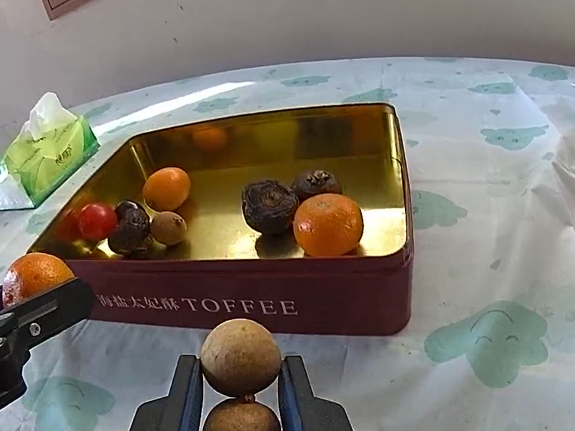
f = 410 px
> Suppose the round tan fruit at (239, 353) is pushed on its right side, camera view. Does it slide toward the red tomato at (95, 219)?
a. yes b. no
a.
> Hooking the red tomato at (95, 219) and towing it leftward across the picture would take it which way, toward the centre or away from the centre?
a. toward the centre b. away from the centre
b.
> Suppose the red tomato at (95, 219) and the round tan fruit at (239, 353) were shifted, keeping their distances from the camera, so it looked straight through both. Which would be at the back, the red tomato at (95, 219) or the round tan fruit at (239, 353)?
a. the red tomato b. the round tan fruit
a.
